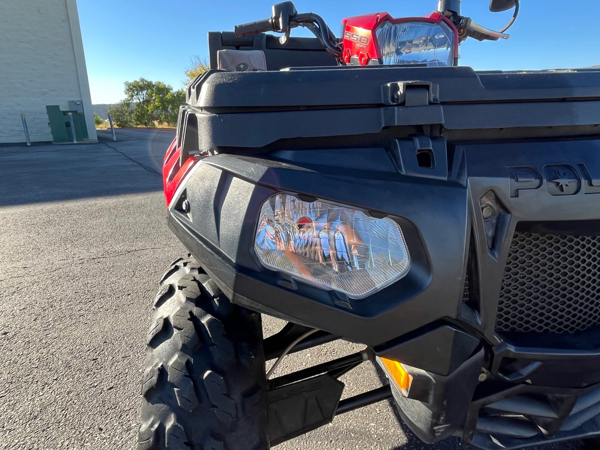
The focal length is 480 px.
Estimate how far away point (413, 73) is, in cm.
73.0
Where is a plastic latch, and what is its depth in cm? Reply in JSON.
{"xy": [411, 93], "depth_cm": 70.0}
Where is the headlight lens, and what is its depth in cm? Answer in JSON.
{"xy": [330, 245], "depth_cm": 69.8}
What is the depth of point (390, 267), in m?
0.695
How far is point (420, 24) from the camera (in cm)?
120.1
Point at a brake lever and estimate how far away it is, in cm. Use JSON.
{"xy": [485, 33], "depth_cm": 145.6}
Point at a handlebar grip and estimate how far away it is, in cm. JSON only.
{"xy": [254, 28], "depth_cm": 124.7}
